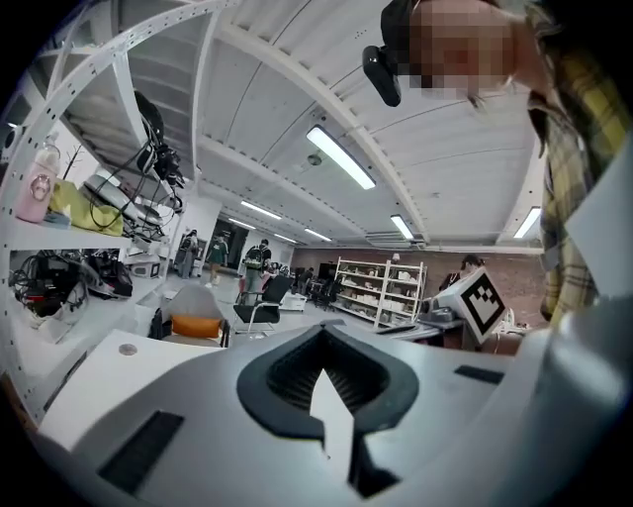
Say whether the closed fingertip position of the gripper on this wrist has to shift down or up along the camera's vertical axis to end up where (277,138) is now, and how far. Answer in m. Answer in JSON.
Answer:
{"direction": "up", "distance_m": 1.734}

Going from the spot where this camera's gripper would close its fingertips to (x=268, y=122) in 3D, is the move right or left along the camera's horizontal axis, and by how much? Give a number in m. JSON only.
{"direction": "left", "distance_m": 0.696}

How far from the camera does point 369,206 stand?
328.9cm

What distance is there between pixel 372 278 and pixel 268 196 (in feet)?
13.000

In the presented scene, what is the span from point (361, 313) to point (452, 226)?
3553 mm

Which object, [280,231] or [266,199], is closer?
[266,199]

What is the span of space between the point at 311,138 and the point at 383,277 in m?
4.079

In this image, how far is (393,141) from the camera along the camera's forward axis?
1.524 meters

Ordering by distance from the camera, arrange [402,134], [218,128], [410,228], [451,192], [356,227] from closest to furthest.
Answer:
[402,134] → [218,128] → [451,192] → [410,228] → [356,227]

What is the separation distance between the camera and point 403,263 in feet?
13.719

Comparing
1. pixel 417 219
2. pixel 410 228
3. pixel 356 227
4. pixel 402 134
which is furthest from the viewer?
pixel 356 227

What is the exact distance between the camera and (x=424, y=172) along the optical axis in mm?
1824

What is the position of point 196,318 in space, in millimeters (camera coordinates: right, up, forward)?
(-900, -499, 858)

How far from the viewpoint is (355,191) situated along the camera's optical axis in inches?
113.09

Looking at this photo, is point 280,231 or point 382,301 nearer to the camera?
point 382,301

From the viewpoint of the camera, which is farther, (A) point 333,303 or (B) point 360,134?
(A) point 333,303

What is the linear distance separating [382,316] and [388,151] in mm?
3963

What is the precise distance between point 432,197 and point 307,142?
2.364 meters

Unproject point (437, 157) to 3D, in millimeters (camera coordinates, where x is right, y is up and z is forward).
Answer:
(1579, 1235, 1491)

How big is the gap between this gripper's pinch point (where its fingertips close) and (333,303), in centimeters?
534.3

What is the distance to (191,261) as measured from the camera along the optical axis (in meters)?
3.594

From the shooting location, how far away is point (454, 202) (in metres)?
2.148

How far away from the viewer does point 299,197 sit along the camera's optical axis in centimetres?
323.4

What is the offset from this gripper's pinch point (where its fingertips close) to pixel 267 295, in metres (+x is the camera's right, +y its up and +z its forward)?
(-0.719, -0.570, 1.840)

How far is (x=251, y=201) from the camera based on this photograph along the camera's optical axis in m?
4.231

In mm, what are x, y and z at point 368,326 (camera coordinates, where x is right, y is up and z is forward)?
(1343, -2074, 3716)

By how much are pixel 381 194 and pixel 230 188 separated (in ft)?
12.756
